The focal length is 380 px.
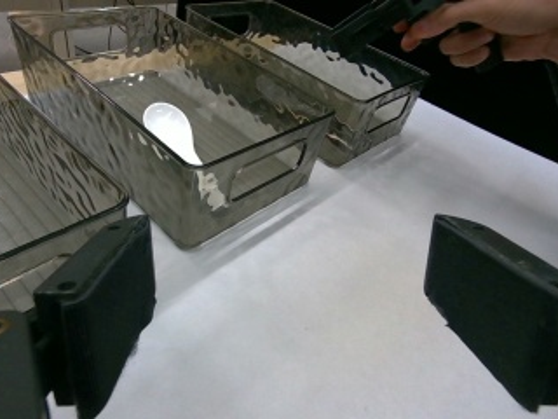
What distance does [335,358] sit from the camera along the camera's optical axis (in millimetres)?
234

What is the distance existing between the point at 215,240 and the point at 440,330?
173 millimetres

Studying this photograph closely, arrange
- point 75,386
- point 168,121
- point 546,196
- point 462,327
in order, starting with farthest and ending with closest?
1. point 546,196
2. point 168,121
3. point 462,327
4. point 75,386

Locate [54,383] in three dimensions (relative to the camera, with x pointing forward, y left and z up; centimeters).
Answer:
(6.5, 4.0, -3.1)

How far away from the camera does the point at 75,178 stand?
22.5 cm

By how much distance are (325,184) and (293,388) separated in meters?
0.202

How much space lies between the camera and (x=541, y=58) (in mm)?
332

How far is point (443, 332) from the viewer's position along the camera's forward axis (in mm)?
268

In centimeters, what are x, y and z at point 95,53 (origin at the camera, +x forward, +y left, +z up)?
(39.6, 19.9, 16.9)

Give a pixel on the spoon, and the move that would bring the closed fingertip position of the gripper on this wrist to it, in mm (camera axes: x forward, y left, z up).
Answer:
(171, 126), offset (235, 105, 84)

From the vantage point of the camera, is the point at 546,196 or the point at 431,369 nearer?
the point at 431,369

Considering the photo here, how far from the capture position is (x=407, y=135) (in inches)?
19.19

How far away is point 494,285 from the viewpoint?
0.077 metres

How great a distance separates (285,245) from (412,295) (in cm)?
10.2

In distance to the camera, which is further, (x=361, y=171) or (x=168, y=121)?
(x=361, y=171)

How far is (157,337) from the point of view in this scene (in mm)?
217

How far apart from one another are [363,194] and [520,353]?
0.993 feet

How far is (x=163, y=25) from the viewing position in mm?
414
